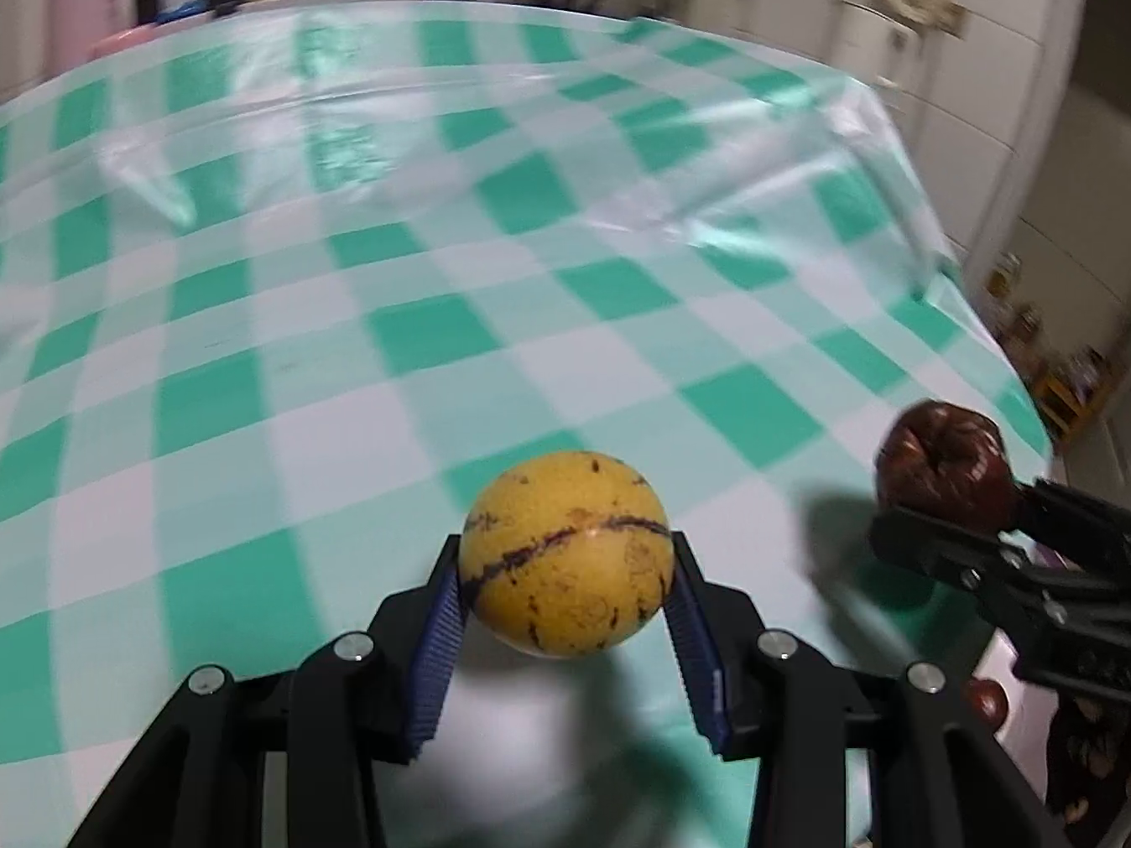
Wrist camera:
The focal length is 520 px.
**With the gripper opened to 20 millimetres, will the yellow fruit @ (568, 544) fit between the fingers? (Y/N)**
N

**how far is the yellow fruit @ (568, 544) from the brown fruit @ (940, 465) in real life
(in millimeters) No need to be exact.**
approx 126 millimetres

**Give me the range from the camera to the yellow fruit @ (568, 544). (in millimeters) No need to be exact.**
I'd estimate 91 millimetres.

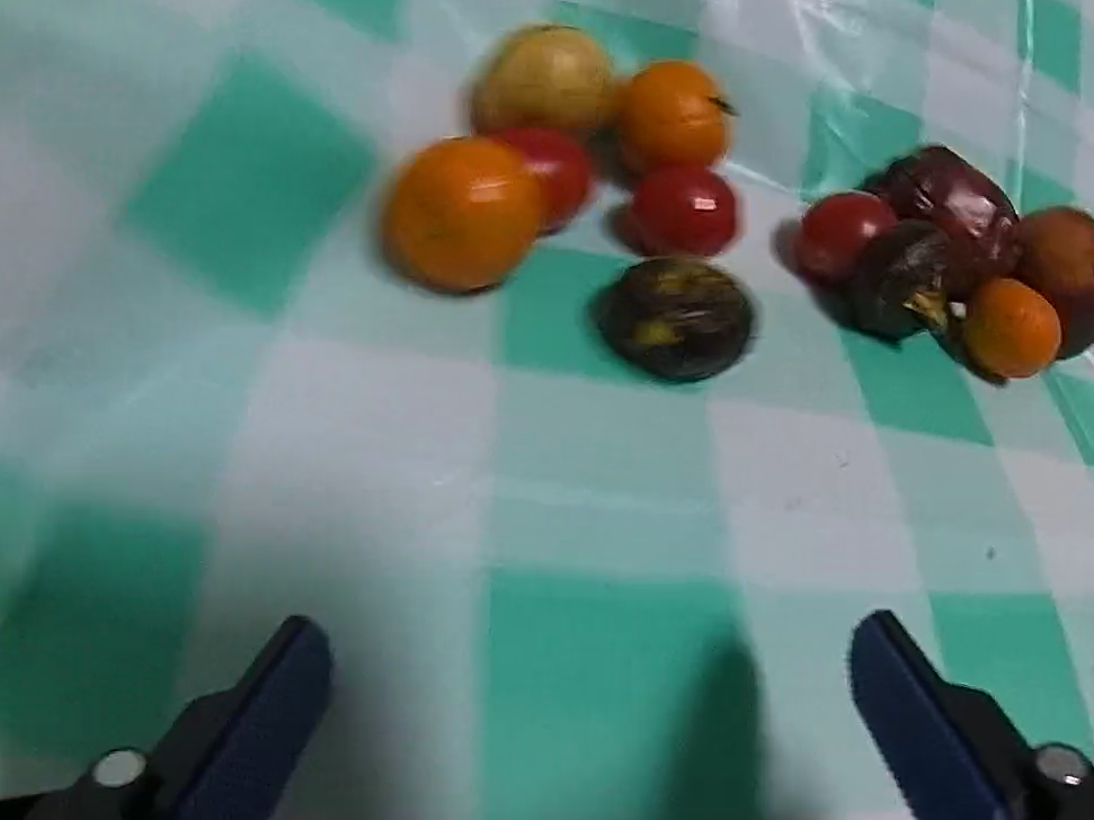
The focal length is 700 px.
**With the gripper opened to 69 millimetres, will the dark brown wrinkled fruit @ (674, 317) fit between the fingers? (Y/N)**
Y

**how far is the dark brown wrinkled fruit @ (674, 317) from the red tomato @ (686, 211) in real life
(in millimeters) No need to be exact.**
approx 51 millimetres

**Give me the range from the camera to the dark brown wrinkled fruit @ (674, 317). (in millimeters) No need to be exact.**
I'd estimate 176 millimetres.

